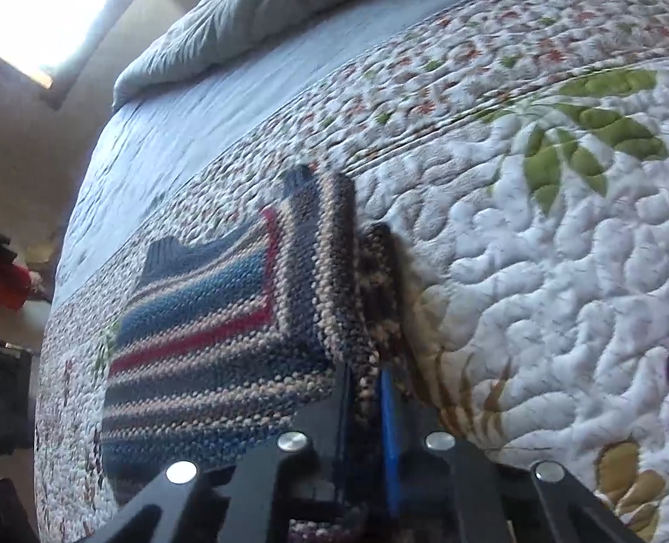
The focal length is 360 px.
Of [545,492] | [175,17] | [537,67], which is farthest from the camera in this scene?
[175,17]

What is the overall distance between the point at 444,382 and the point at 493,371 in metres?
0.024

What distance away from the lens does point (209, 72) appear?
66.4cm

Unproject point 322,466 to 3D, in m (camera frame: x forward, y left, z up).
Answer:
(0.073, 0.004, -0.045)

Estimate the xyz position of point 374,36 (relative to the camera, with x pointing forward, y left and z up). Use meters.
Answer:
(0.318, -0.037, 0.253)

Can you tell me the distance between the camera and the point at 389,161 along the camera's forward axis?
233 millimetres

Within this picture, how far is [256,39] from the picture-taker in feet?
1.725

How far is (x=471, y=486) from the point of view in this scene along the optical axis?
0.058 metres

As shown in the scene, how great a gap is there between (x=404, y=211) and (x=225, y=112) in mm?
425

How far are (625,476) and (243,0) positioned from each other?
2.342 feet

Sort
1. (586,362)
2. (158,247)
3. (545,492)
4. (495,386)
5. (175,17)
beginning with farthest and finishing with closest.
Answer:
1. (175,17)
2. (158,247)
3. (495,386)
4. (586,362)
5. (545,492)

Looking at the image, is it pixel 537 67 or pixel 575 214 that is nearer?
pixel 575 214

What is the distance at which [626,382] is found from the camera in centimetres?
10.3

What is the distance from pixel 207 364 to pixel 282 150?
22.4cm

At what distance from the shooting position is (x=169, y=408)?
0.573ft

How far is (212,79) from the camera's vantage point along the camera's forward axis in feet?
2.080

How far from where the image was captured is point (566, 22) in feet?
0.569

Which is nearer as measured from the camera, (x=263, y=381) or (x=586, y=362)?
(x=586, y=362)

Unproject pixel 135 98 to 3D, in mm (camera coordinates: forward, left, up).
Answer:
(1019, 725, 619)

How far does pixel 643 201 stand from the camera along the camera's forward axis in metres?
0.122

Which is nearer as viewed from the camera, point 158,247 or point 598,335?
point 598,335

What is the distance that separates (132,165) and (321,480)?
3.034 ft

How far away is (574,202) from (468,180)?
0.209ft
